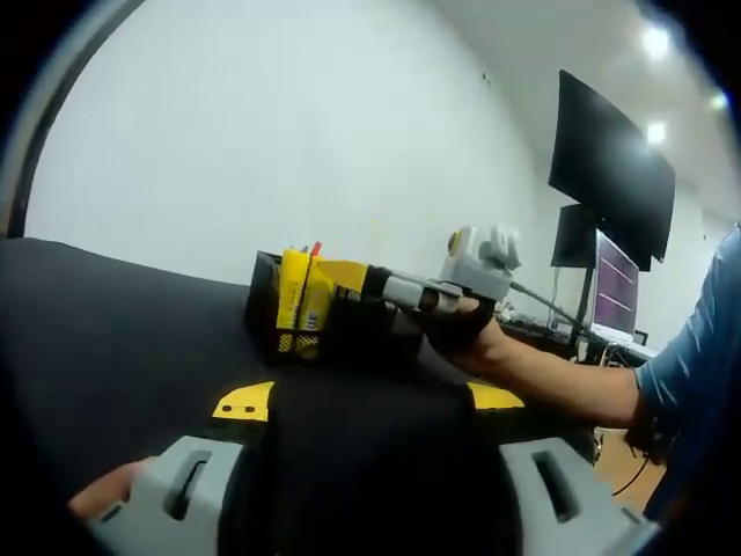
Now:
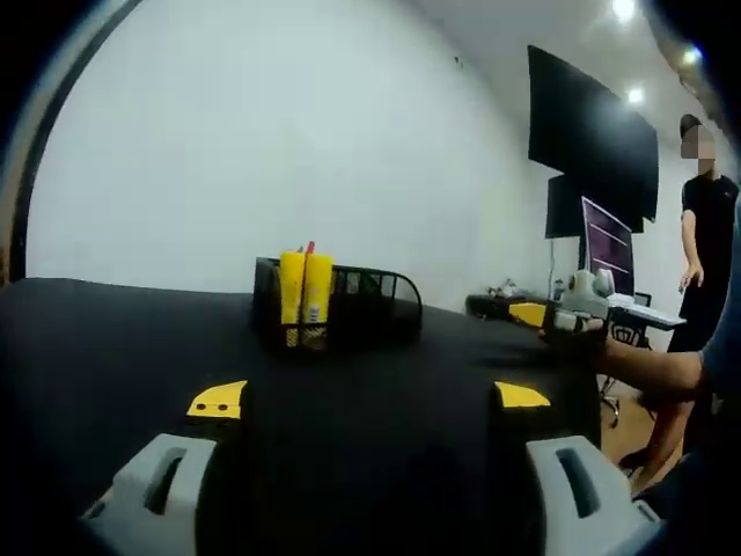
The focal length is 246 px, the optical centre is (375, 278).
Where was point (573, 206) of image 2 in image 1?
[584, 238]
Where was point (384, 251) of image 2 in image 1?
[389, 261]
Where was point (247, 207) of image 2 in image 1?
[255, 198]
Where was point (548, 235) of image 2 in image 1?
[554, 263]
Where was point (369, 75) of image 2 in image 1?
[396, 81]
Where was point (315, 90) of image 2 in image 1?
[340, 89]
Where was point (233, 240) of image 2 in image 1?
[237, 229]
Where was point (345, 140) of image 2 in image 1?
[364, 143]
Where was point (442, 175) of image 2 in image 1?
[456, 191]
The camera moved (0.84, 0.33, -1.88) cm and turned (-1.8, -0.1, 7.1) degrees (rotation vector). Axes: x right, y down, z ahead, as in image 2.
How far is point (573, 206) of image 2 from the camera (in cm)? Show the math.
In image 1: (584, 238)
Lens distortion: too large to triangulate
Depth by eye ≈ 87.0 cm
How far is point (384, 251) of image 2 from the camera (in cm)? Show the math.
In image 1: (389, 261)
Lens distortion: small
Without the rotation = (389, 261) rotated by (1.8, 0.1, -7.1) degrees = (387, 252)
Shift in x = 387 - 384 = 3 px, too small to triangulate
Depth by eye ≈ 85.0 cm
